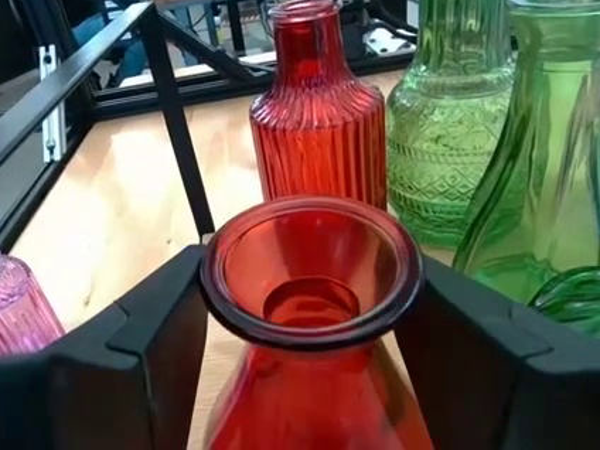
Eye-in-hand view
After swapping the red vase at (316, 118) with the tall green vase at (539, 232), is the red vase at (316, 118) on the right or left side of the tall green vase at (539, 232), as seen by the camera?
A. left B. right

B

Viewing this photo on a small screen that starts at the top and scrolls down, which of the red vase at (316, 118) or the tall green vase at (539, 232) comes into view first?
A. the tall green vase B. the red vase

B

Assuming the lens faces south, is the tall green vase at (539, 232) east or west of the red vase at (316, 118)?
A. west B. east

A

